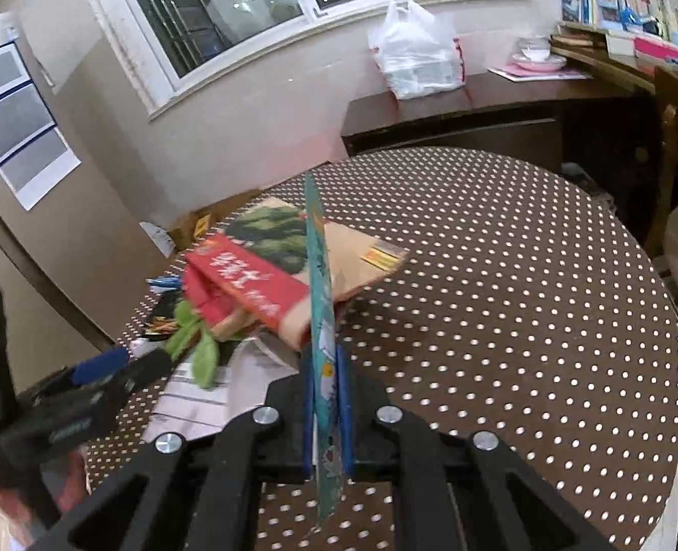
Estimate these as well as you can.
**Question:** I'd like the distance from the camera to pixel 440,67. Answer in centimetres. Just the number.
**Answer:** 71.1

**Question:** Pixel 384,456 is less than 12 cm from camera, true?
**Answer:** yep

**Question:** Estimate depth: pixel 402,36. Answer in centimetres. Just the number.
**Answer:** 67.2

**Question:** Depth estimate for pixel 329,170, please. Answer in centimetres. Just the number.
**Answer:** 42.8

